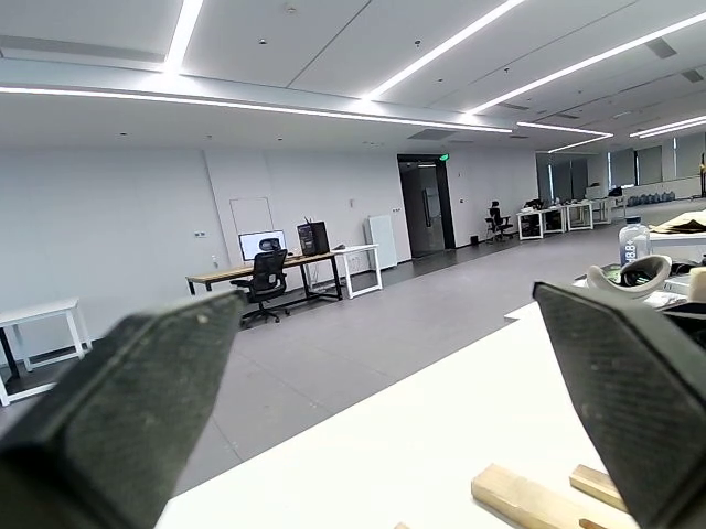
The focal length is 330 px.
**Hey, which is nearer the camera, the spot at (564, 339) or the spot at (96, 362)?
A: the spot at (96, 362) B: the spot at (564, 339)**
A

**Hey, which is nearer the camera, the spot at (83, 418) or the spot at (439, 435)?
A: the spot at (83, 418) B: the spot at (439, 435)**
A

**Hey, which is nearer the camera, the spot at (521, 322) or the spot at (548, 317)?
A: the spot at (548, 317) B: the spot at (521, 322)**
A

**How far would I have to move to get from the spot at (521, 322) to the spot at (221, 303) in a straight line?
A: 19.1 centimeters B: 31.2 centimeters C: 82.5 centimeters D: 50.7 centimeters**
C

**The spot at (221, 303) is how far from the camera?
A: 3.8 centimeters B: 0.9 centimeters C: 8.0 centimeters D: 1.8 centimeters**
C

